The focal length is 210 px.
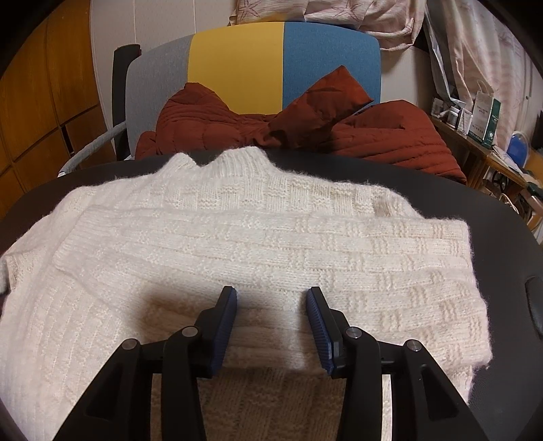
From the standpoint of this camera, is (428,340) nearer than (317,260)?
Yes

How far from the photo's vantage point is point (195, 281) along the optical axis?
0.422ft

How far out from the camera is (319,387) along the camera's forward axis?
84 mm

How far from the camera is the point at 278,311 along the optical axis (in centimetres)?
11.5

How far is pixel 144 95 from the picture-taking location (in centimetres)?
64.4

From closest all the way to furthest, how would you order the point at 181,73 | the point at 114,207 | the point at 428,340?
the point at 428,340
the point at 114,207
the point at 181,73

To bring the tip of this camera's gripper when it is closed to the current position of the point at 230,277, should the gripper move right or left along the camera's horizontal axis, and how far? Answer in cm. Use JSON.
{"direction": "left", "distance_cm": 2.7}

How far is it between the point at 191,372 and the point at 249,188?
0.520 feet

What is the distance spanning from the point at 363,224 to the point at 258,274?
9.1 cm

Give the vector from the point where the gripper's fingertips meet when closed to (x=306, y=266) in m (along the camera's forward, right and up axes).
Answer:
(0.004, 0.022, 0.017)

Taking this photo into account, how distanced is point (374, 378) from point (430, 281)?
0.096 meters

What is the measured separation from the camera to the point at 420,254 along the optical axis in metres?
0.126

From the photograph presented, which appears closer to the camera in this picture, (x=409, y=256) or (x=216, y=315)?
(x=216, y=315)

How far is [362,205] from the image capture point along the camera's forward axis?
172 mm

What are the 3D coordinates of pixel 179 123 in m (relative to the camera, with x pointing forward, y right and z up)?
(0.468, -0.248, 0.311)

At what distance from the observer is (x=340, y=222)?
0.520 feet

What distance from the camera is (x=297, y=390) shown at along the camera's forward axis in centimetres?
8.4

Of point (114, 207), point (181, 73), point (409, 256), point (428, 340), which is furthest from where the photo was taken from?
point (181, 73)

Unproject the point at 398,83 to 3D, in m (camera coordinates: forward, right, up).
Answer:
(0.693, 0.651, 0.787)

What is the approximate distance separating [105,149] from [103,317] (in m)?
1.515

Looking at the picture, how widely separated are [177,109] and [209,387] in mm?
667

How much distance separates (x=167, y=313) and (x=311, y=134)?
0.290 m

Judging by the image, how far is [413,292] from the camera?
108mm

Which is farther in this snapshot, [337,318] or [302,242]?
[302,242]

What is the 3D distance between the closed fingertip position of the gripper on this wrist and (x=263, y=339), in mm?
33

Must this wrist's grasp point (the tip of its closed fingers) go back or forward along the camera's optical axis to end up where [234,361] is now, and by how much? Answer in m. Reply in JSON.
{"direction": "back", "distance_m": 0.035}

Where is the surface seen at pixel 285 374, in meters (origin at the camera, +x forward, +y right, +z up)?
(0.090, 0.007, -0.071)
